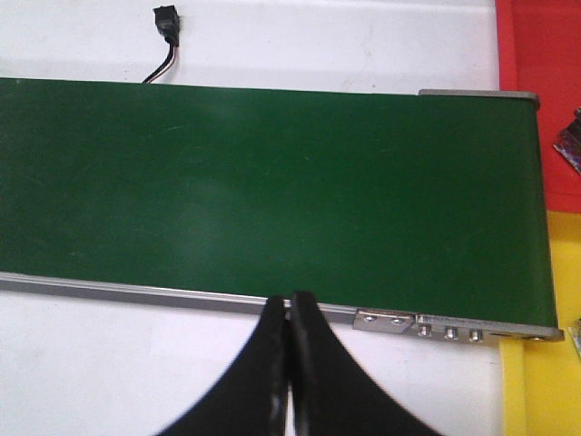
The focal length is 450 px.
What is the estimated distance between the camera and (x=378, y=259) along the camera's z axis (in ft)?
0.888

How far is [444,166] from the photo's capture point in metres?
0.289

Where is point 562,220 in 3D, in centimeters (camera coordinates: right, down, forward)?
(19.3, 0.9, 31.6)

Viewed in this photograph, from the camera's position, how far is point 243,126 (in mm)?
312

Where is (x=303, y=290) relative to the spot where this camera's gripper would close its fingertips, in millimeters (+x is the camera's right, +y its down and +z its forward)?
(7, 17, 151)

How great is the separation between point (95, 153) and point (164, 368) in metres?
0.160

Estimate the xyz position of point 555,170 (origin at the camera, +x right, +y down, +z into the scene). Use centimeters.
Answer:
(21.0, -2.9, 35.4)

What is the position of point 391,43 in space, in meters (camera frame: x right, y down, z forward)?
(0.096, -0.151, 0.414)

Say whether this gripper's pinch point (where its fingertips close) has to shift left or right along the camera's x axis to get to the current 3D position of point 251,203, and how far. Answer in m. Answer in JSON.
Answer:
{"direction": "left", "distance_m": 0.026}

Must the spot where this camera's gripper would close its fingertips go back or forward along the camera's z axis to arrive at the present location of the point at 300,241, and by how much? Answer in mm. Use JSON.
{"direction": "forward", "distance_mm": 162}

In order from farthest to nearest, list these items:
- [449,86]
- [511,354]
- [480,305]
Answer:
[449,86]
[511,354]
[480,305]

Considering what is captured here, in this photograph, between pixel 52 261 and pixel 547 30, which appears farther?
pixel 547 30

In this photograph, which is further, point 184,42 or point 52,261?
point 184,42

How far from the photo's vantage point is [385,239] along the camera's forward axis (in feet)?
0.902

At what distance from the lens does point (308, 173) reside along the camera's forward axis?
0.296 metres

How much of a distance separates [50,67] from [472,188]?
15.71 inches

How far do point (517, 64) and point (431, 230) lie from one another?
214mm

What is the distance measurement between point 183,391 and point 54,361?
0.332ft

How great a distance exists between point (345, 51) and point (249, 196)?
200mm

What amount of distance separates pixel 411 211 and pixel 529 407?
0.500ft

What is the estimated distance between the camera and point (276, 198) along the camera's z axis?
0.291 metres

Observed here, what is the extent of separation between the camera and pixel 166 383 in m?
0.321

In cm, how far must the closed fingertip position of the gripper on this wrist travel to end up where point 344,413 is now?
5.1

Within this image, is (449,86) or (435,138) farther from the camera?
(449,86)

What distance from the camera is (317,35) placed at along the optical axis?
0.425 metres

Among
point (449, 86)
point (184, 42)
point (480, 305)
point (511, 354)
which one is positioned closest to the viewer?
point (480, 305)

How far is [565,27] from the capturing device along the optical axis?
1.330ft
